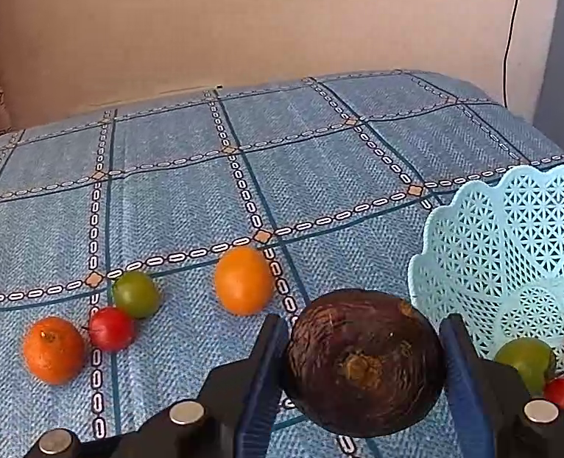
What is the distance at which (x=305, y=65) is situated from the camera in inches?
46.70

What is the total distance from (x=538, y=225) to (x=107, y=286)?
11.85 inches

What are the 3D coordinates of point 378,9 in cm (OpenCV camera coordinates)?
(24.9, -60.7, 112.5)

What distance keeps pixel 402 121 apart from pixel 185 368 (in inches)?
12.87

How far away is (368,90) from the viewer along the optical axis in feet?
1.661

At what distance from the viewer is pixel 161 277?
0.997 feet

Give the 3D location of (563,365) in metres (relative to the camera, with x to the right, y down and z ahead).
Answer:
(0.160, 0.082, 0.218)

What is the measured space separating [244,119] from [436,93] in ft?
0.747

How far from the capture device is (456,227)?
26.5 cm

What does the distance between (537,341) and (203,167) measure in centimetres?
30.4

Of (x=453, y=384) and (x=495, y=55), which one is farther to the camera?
(x=495, y=55)

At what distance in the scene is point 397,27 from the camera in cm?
116.7

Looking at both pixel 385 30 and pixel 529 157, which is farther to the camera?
pixel 385 30

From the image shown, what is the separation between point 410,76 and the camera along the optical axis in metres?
0.552

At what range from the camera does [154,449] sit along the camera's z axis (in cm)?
7.3

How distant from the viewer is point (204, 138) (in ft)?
1.456

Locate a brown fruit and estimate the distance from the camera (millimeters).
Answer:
[364,358], 100 millimeters

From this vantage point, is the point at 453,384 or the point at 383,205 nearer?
the point at 453,384
